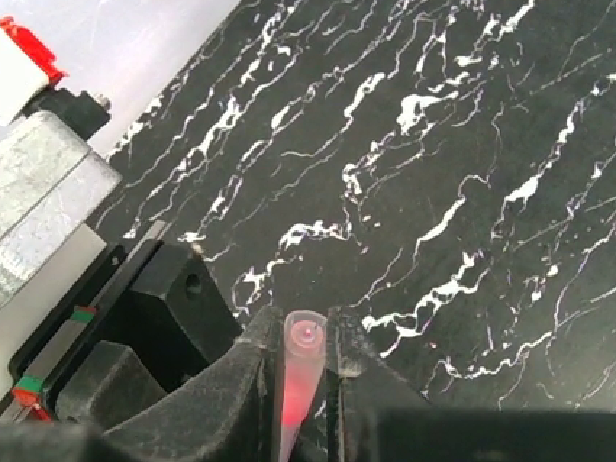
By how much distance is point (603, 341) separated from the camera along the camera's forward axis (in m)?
0.413

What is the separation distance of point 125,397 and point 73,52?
0.556 meters

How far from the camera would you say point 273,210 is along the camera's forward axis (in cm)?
56.4

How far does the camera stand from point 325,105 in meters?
0.586

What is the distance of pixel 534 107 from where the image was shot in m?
0.499

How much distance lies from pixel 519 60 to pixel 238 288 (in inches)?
12.09

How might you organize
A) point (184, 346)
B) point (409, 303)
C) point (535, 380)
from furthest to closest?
point (409, 303)
point (535, 380)
point (184, 346)

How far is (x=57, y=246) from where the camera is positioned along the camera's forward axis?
13.4 centimetres

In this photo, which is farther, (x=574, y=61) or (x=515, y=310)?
(x=574, y=61)

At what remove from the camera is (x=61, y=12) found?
0.613 meters

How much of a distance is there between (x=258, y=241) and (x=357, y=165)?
10.9cm

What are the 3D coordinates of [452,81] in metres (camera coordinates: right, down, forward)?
(0.125, -0.128, 0.538)

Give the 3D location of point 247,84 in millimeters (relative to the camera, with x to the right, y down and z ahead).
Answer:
(-60, -146, 634)

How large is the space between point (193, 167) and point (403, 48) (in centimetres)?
23.0

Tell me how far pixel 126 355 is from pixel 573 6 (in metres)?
0.497

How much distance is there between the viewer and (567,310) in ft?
1.412

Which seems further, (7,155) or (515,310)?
(515,310)

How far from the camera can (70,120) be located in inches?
6.08

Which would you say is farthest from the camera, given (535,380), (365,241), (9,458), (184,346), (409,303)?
(365,241)

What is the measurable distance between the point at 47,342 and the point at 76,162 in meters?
0.059

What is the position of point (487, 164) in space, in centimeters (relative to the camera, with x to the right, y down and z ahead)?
(14.4, -5.3, 49.7)

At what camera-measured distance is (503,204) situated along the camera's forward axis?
0.479m

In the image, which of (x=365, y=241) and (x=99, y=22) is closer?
(x=365, y=241)
